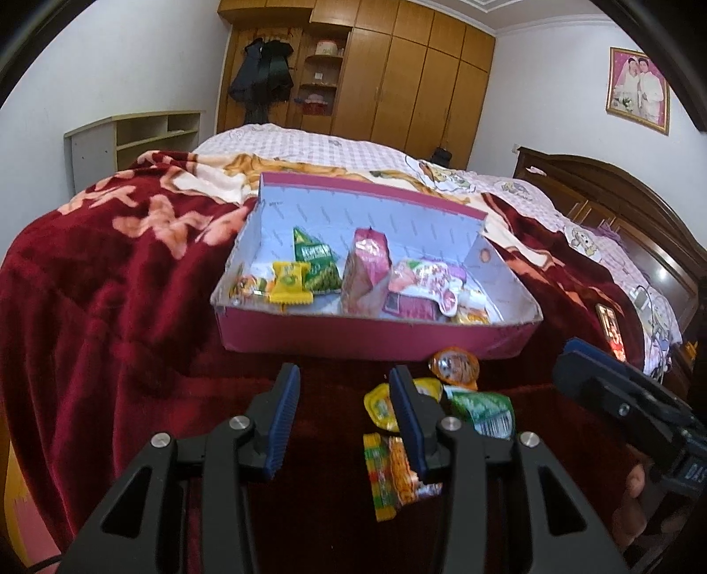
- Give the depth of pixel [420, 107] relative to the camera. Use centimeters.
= 225.1
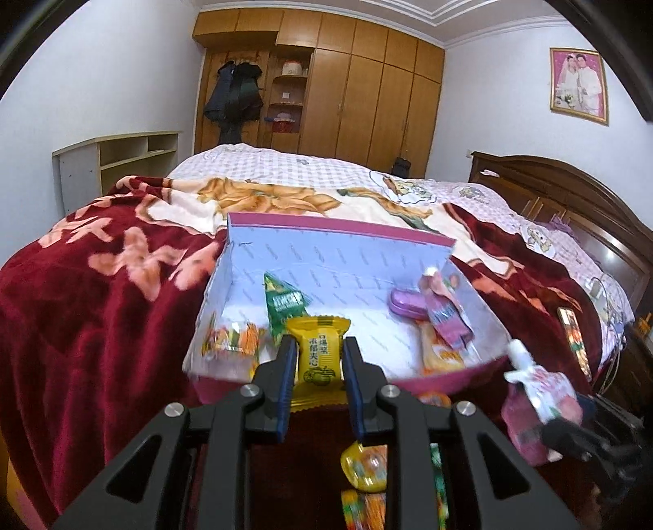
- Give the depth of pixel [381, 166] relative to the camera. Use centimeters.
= 272.6
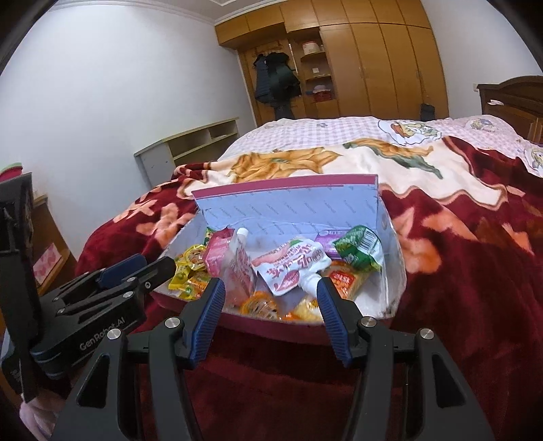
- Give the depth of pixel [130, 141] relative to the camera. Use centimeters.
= 128.3
